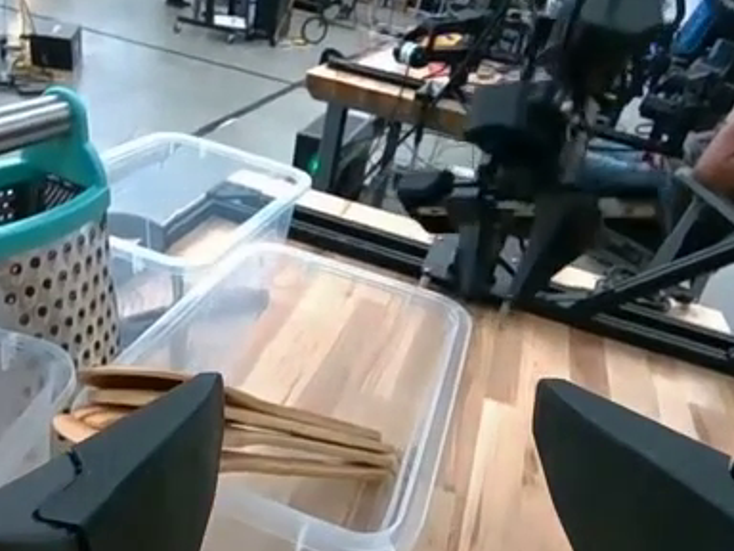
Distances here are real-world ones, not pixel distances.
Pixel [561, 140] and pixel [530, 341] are 0.37 metres apart.
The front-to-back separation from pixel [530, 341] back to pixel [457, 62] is 0.99 metres.
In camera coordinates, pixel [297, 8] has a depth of 5.76 metres.
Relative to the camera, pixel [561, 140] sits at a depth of 0.42 metres.
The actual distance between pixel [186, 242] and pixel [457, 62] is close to 1.20 metres.
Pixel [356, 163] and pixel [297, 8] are 3.91 metres apart.
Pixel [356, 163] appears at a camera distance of 2.45 metres.
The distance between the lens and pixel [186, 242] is 0.78 metres.
